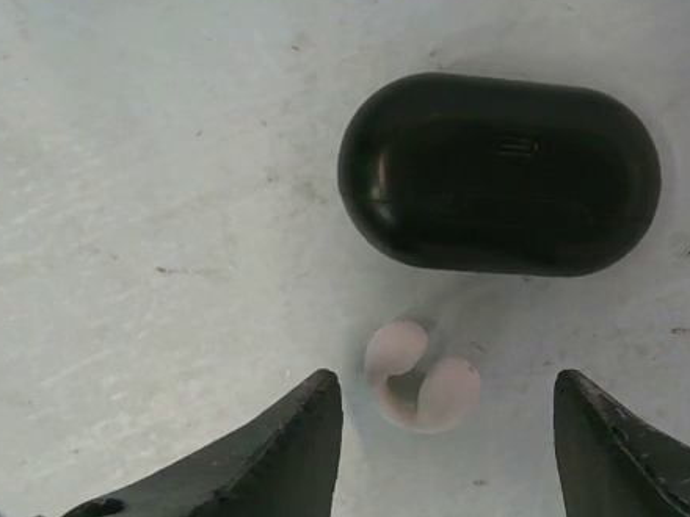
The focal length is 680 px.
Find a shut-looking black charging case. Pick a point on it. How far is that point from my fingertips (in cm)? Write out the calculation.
Where the fingertips would meet: pixel (444, 386), depth ≈ 14.9 cm
Shut-looking black charging case: pixel (499, 171), depth ≈ 13.2 cm
Forward = object depth − fingertip depth = 13.2 − 14.9 = -1.7 cm
Right of the fingertips ≈ 1.1 cm
Down from the fingertips ≈ -4.4 cm
Straight-line distance = √(forward² + right² + down²) = √((-1.7)² + 1.1² + (-4.4)²) = 4.8 cm
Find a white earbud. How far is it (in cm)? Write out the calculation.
Location: (399, 343)
Opposite edges: (369, 345), (462, 417)
Size in pixels = √((462 − 369)² + (417 − 345)²) = 118 px
Real size ≈ 2.8 cm
Depth = focal length × real size / size in pixels = 680 × 2.8 / 118 = 16.1 cm
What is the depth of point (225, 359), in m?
0.155
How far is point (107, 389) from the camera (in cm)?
15.3
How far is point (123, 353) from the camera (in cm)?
15.2
